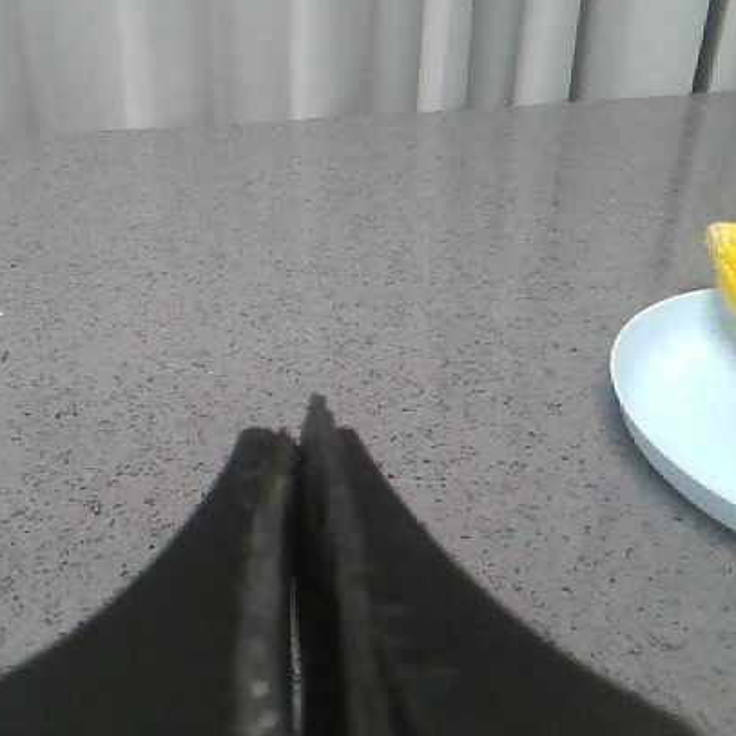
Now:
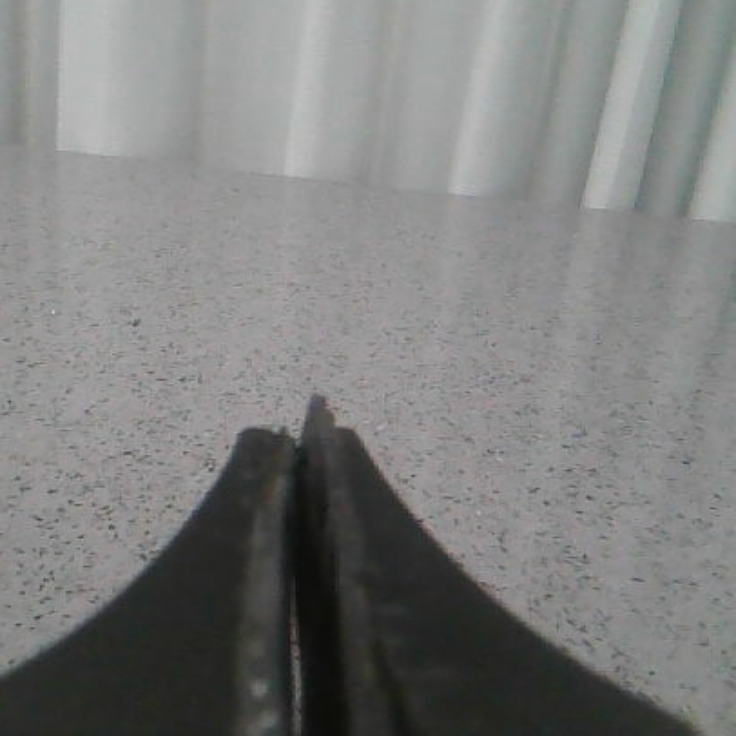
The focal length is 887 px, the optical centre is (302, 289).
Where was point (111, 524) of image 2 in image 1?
[19, 593]
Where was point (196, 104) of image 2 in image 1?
[23, 67]
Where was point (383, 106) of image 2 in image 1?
[212, 40]
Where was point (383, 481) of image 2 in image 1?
on the gripper
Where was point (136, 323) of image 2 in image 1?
[7, 355]
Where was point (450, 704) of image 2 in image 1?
on the gripper
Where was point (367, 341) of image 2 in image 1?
[227, 328]
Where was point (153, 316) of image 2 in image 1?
[22, 342]
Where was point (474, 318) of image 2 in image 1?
[322, 276]
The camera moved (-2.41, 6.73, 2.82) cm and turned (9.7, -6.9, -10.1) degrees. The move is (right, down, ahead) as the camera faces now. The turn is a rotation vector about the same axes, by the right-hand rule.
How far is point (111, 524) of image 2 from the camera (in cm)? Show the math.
Match in image 1: (19, 593)
Lens distortion: small
Corrected for the turn = (19, 593) rotated by (-9.7, 6.9, 10.1) degrees = (54, 709)
Parallax in y = 709 - 524 = 185 px
Pixels from centre = 709 - 289 = 420 px
Depth = (focal length × move down - pixels from centre × move ahead) / parallax = (887 × 6.73 - 420 × 2.82) / 185 = (5969.51 - 1184.4) / 185 = 4785.11 / 185 = 25.9 cm
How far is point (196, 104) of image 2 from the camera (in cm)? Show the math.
Match in image 1: (23, 67)
Lens distortion: small
Corrected for the turn = (23, 67) rotated by (-9.7, 6.9, 10.1) degrees = (170, 191)
Parallax in y = 191 - 104 = 87 px
Pixels from centre = 191 - 289 = -98 px
Depth = (focal length × move down - pixels from centre × move ahead) / parallax = (887 × 6.73 - (-98) × 2.82) / 87 = (5969.51 - (-276.36)) / 87 = 6245.87 / 87 = 71.8 cm
